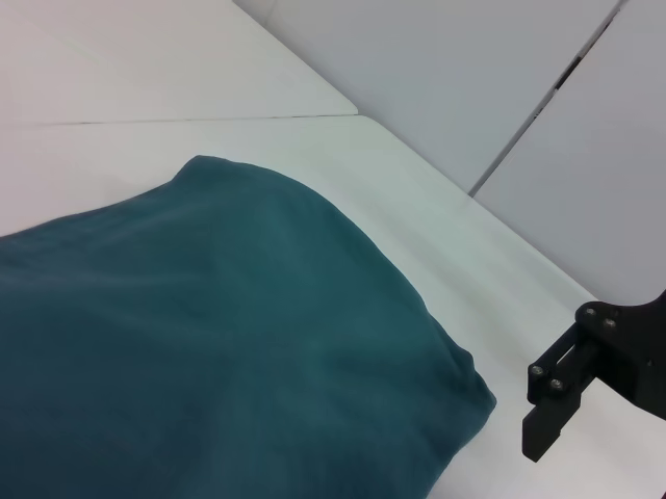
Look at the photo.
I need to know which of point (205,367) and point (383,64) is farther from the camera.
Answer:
point (383,64)
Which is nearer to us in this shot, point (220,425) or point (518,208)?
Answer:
point (220,425)
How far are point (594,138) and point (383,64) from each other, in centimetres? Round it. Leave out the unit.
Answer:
27
